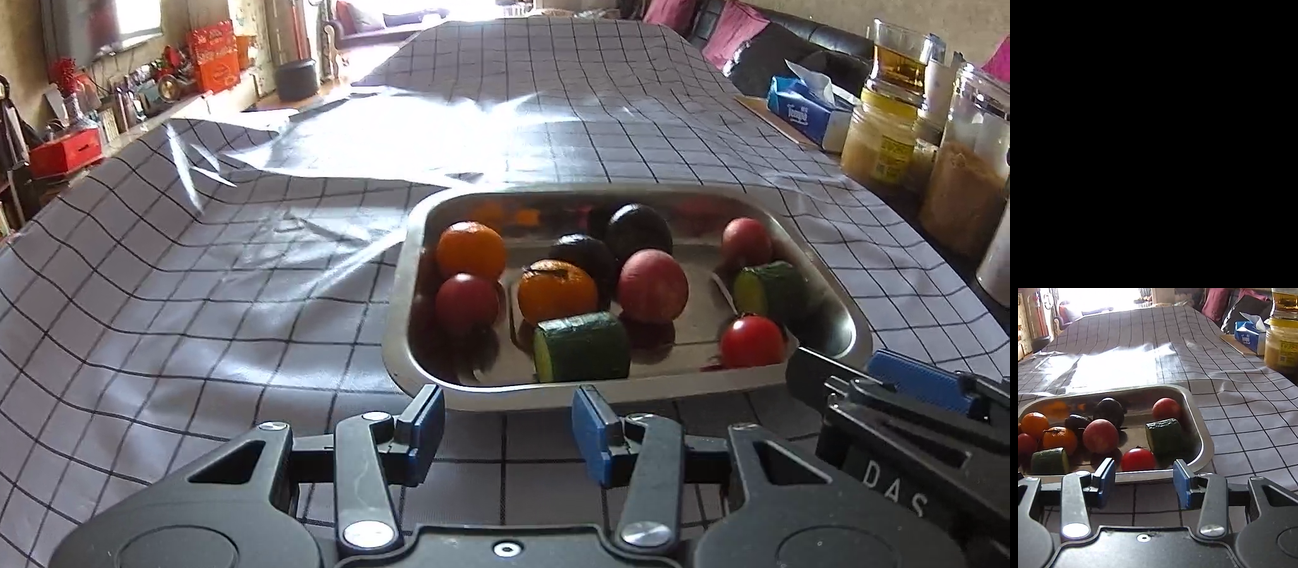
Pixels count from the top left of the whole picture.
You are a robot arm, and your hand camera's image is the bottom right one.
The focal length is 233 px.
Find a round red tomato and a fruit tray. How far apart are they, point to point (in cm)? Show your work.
Round red tomato: at (1138, 459), depth ≈ 21.4 cm
Fruit tray: at (1197, 413), depth ≈ 26.3 cm
Gap across the image ≈ 7.8 cm
Depth gap = 26.3 - 21.4 = 4.9 cm
Total distance = sqrt(gap across the image^2 + depth gap^2) = sqrt(7.8^2 + 4.9^2) = 9.2 cm
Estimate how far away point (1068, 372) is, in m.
0.521
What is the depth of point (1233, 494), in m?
0.083
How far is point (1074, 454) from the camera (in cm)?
26.8
